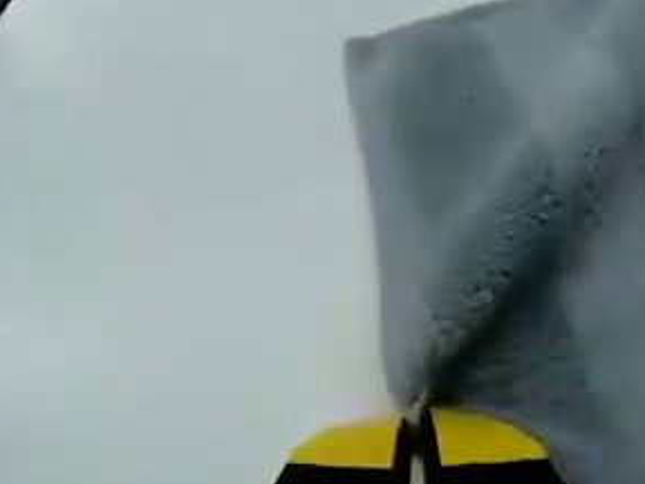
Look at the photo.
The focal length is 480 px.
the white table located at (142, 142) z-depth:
23 cm
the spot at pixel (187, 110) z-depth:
23 cm
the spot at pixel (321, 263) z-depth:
16 cm
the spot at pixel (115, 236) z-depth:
20 cm
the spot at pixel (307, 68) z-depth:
21 cm
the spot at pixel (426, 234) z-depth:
15 cm
